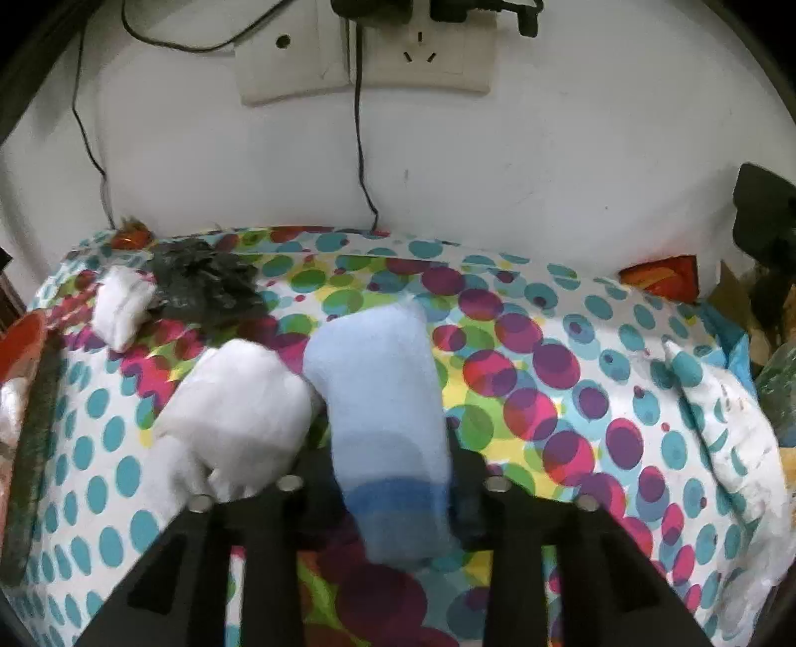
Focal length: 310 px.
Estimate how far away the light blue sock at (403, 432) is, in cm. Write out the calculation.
Actual size ~ 3.3 cm
Edges: (332, 449), (444, 423)
Size in pixels = sqrt((444 - 332)**2 + (449 - 423)**2) = 115 px
Depth = focal length * actual size / size in pixels = 310 * 3.3 / 115 = 8.9 cm
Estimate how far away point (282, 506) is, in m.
0.067
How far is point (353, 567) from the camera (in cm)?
9.4
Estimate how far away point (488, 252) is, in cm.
21.0
